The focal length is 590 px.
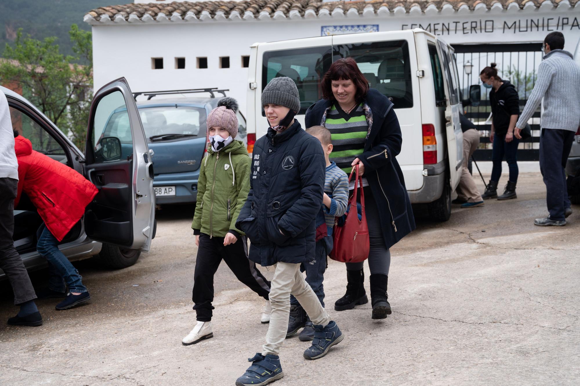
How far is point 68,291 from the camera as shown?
499cm

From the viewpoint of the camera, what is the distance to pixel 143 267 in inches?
237

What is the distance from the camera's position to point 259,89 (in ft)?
21.9

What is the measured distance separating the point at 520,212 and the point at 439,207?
3.84ft

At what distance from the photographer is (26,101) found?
195 inches

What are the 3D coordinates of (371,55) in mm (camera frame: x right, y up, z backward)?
(862, 1443, -6258)

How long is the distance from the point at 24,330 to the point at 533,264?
13.3ft

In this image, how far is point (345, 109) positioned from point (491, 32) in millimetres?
10466

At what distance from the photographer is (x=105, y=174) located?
5.09 metres

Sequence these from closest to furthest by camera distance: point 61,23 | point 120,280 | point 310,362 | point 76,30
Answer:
point 310,362
point 120,280
point 76,30
point 61,23

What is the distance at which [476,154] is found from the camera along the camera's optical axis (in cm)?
1295

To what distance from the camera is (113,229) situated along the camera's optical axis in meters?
4.89

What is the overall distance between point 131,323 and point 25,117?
2120mm

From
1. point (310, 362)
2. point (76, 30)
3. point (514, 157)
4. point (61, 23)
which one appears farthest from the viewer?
point (61, 23)

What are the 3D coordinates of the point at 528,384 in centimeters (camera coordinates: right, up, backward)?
(113, -91, -282)

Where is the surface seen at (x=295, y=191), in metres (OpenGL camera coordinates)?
(0.03, 0.01, -3.16)

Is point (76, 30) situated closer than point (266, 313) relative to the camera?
No

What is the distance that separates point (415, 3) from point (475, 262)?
945cm

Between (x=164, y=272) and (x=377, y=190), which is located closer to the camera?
(x=377, y=190)

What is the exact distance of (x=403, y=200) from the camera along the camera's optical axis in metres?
3.93

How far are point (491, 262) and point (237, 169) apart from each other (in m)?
2.66

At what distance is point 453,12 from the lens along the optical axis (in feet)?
43.0
